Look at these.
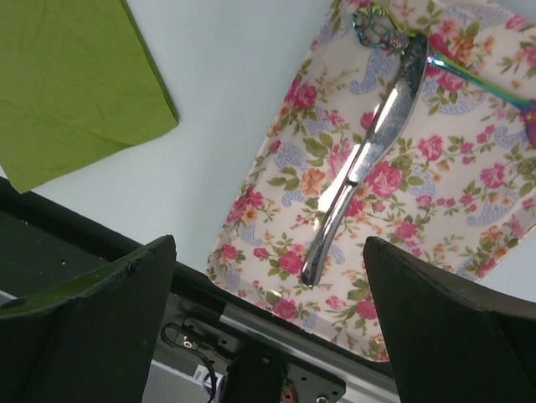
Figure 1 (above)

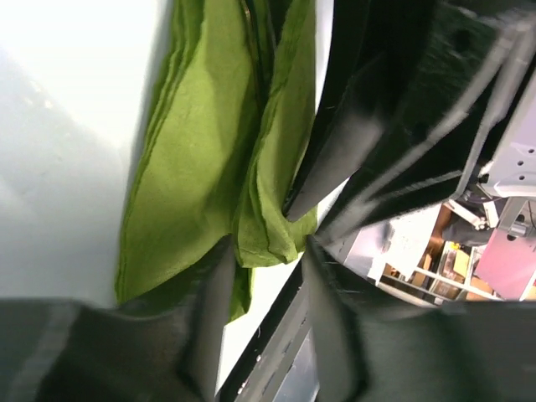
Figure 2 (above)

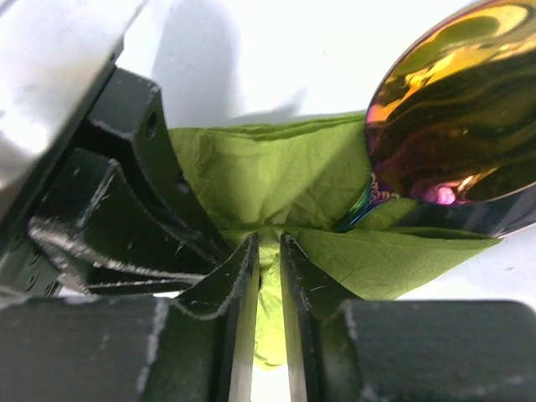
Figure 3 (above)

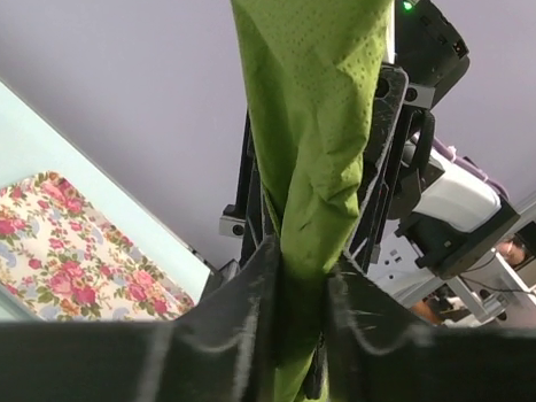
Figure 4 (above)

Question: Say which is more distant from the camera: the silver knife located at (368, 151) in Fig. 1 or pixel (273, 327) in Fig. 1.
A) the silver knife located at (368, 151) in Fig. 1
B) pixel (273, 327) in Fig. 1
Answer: B

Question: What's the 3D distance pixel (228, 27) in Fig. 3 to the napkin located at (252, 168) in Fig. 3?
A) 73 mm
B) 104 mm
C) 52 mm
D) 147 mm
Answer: C

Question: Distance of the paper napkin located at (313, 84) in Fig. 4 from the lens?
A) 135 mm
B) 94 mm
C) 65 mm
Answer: B

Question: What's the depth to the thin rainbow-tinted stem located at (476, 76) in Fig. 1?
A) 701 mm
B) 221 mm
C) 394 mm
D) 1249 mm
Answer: B

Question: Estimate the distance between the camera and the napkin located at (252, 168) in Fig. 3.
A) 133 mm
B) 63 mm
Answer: A

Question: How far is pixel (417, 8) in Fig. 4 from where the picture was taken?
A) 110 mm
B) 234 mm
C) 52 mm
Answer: B

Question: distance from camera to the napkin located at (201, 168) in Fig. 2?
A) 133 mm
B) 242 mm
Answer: A

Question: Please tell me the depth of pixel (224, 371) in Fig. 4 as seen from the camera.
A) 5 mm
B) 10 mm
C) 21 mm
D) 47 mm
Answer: D

